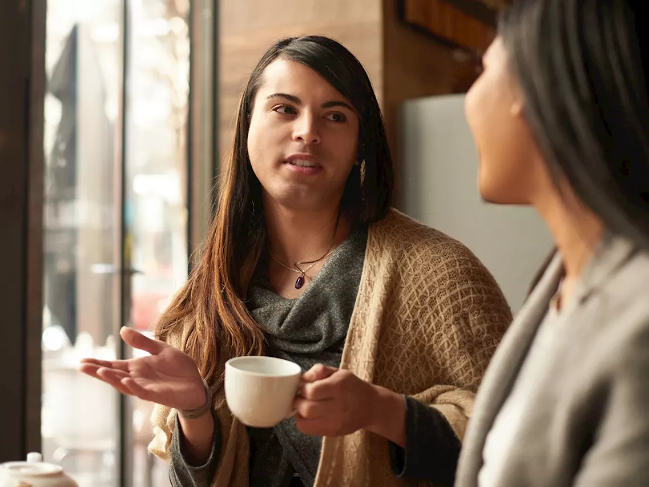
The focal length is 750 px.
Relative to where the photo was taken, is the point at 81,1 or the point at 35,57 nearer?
the point at 35,57

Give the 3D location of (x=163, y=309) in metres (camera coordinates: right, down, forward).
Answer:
(-0.31, 0.13, 1.44)

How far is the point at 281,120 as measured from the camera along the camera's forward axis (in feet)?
4.11

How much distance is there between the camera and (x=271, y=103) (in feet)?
4.13

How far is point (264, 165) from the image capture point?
4.13 feet

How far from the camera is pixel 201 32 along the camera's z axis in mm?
3037

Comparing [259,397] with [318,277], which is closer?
[259,397]

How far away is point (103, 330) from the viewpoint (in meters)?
2.58

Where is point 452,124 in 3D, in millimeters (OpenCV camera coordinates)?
(450, -418, 2640)

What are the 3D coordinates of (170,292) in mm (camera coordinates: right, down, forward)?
(-590, 188, 2864)

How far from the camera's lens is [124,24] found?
2612mm

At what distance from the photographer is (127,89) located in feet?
8.60

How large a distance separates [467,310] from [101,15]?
1876 mm

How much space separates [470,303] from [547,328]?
589 mm

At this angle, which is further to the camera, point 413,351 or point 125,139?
point 125,139

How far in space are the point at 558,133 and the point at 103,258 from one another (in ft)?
7.28

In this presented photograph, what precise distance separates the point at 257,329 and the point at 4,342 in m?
0.93

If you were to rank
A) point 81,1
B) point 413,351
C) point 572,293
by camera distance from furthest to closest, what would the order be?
point 81,1 → point 413,351 → point 572,293

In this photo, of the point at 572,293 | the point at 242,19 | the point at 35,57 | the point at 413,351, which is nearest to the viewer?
the point at 572,293

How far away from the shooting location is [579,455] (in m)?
0.54

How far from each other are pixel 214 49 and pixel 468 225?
4.18ft

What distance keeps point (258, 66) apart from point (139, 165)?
59.2 inches

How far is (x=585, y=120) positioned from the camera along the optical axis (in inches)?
21.1
